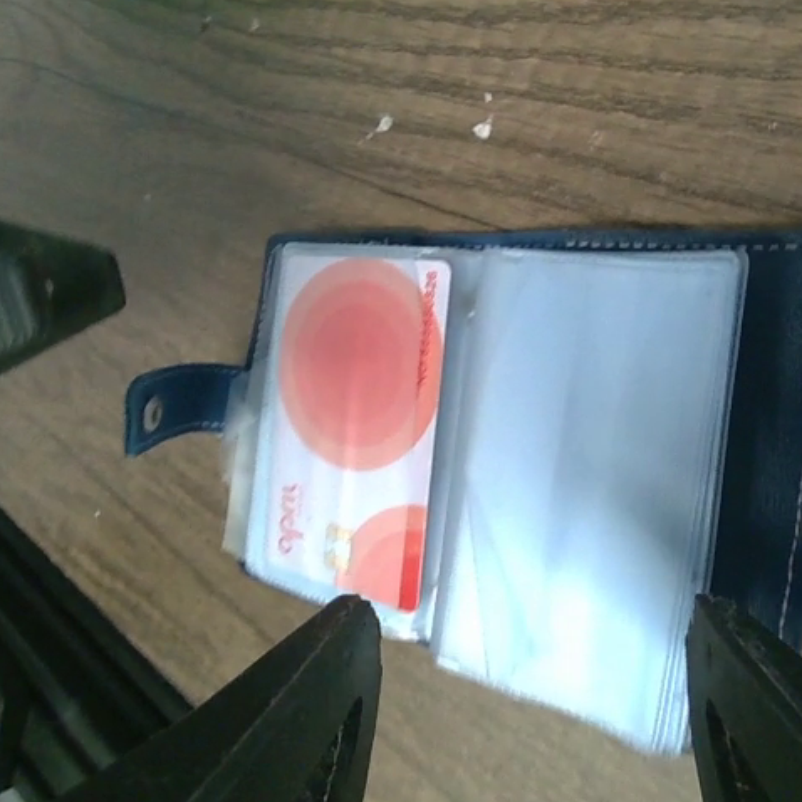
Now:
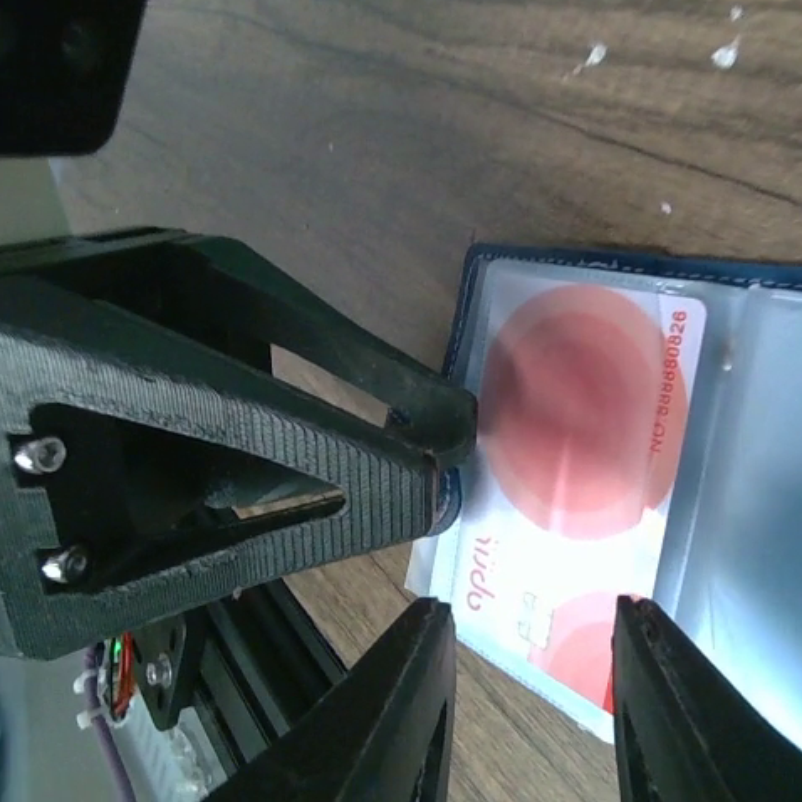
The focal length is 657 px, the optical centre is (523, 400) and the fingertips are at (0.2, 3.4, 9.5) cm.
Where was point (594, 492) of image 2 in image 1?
[378, 428]
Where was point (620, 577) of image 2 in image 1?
[403, 493]
